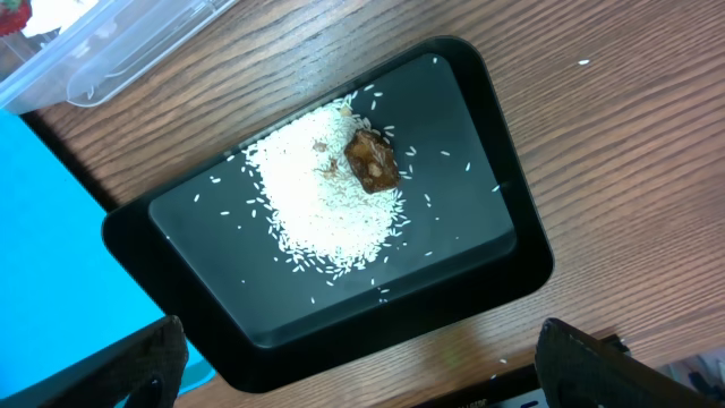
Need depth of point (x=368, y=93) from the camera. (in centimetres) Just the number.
24.5

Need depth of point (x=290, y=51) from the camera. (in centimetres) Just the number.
23.9

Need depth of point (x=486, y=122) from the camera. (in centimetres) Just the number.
24.5

